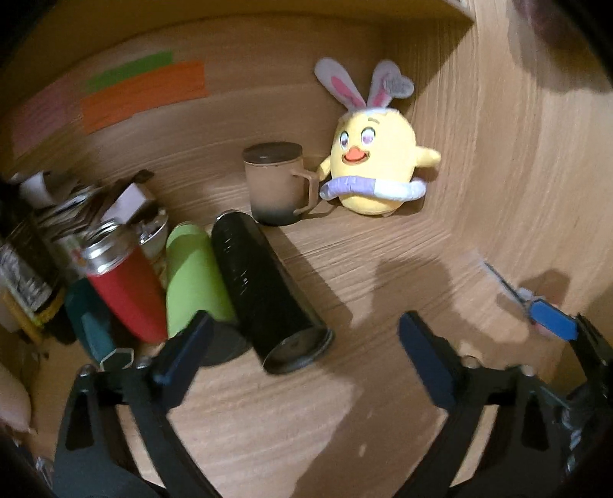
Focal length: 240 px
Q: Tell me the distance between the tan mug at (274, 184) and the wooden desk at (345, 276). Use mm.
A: 158 mm
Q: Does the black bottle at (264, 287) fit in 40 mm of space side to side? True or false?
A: false
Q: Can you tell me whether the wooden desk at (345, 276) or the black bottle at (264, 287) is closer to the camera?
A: the black bottle
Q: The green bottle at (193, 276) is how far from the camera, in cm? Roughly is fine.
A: 19 cm
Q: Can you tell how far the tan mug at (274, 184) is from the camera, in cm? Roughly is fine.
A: 32 cm
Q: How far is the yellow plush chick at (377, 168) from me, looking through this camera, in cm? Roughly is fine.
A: 31 cm
